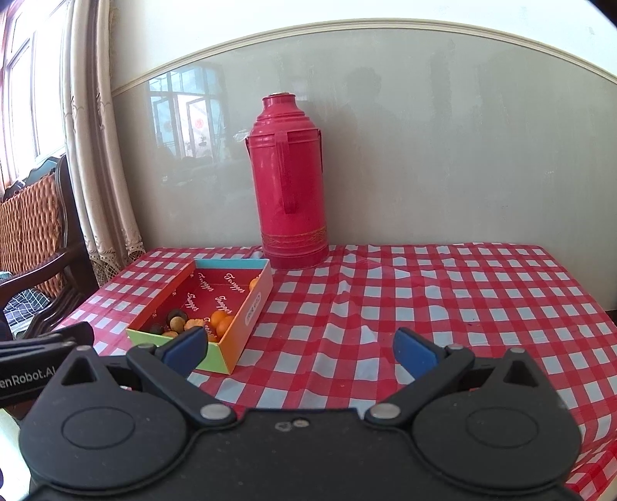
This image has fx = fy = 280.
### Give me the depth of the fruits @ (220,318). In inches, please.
Approximately 16.7 inches

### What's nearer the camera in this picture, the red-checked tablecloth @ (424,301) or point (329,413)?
Point (329,413)

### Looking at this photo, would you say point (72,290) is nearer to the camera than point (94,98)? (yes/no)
No

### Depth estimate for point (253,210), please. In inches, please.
Approximately 29.2 inches

